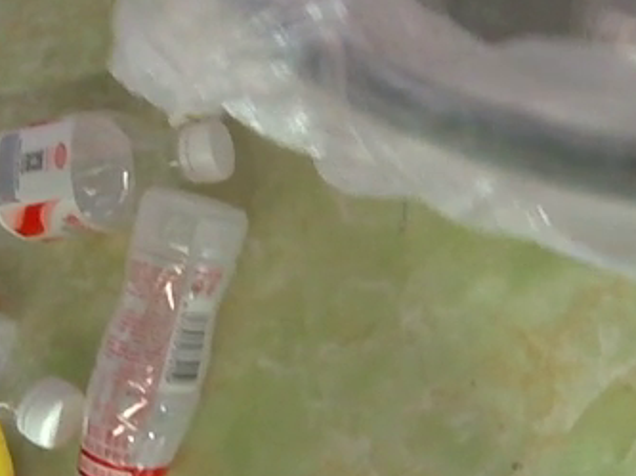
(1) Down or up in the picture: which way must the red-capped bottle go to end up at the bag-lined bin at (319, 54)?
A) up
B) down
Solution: A
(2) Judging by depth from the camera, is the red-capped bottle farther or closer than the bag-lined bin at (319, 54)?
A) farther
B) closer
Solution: A
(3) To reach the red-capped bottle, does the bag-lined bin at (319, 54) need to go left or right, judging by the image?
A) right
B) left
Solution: B
